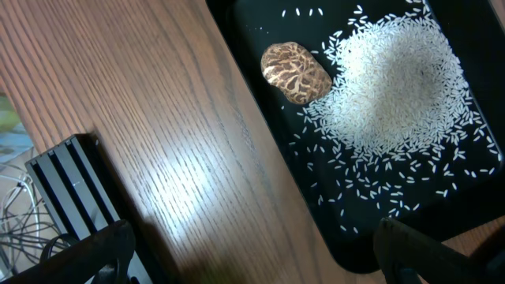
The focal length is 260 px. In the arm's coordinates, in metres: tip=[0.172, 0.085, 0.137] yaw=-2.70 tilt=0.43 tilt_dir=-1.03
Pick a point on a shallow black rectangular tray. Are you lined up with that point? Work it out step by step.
Shallow black rectangular tray: pixel (253, 26)
Going straight down, the gripper lands at: (260, 172)
Error right in the image ≈ -0.007 m
Error up in the image ≈ 0.136 m
Image right, in the arm's axes = (cos(yaw), sin(yaw)) = (cos(-2.70), sin(-2.70)) = (-0.904, -0.427)
Image up, in the arm's axes = (-sin(yaw), cos(yaw)) = (0.427, -0.904)
Move = error right · image right + error up · image up = -0.007 · (-0.904, -0.427) + 0.136 · (0.427, -0.904) = (0.064, -0.120) m
Target = tip + move = (0.172, 0.085) + (0.064, -0.120) = (0.236, -0.035) m
Length of the move = √(0.064² + (-0.120)²) = 0.136 m
Lined up (within 0.02 m)? 0.136 ≥ 0.02, so no
